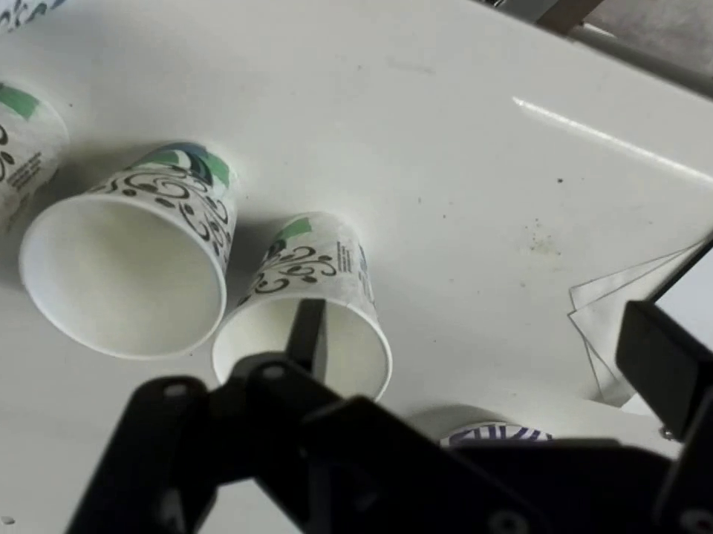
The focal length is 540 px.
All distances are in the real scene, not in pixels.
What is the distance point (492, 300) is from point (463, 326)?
30 mm

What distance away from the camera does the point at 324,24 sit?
0.291 meters

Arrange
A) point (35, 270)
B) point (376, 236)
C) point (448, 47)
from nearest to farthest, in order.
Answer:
point (35, 270)
point (448, 47)
point (376, 236)

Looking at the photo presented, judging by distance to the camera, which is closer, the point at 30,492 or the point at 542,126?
the point at 542,126

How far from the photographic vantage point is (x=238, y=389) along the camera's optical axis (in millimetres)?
117

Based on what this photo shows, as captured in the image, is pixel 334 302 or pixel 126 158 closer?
pixel 334 302

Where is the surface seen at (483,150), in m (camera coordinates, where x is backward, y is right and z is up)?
(-0.327, 0.077, 0.071)

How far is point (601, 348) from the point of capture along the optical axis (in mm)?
410

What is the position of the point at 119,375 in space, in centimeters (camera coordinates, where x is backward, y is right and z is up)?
(-42.3, -18.2, -8.4)

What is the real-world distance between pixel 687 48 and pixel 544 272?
0.519ft

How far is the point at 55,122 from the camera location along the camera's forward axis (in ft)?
1.022

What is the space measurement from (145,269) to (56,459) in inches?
11.84

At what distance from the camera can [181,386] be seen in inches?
4.31

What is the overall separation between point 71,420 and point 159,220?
0.879ft

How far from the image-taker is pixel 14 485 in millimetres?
495

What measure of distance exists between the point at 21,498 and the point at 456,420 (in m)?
0.401

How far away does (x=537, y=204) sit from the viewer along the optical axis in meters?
0.346

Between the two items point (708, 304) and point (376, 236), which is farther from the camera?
point (708, 304)

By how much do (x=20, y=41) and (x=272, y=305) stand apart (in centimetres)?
19.9

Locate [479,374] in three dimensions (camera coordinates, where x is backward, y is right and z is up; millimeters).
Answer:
(-425, 96, -85)

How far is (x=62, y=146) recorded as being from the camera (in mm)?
313

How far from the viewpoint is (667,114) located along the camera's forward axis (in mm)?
315

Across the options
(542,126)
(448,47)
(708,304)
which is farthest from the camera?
(708,304)
